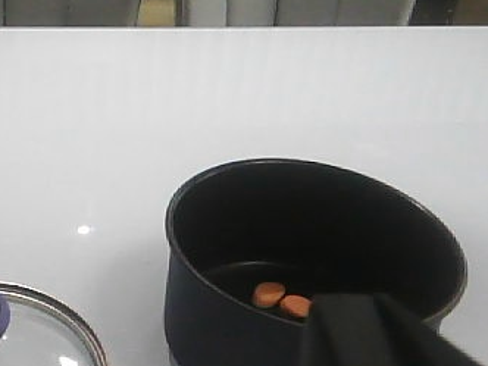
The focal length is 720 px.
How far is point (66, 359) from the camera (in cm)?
43.4
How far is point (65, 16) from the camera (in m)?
1.343
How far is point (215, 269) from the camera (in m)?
0.508
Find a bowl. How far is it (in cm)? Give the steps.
Pixel: (315, 228)
Opposite edges: (179, 365), (392, 186)
Size in the image = sqrt((392 - 179)^2 + (365 - 186)^2) = 278 px
Actual size ≈ 17.3 cm
Depth = focal length * actual size / size in the image = 720 * 17.3 / 278 = 44.8 cm
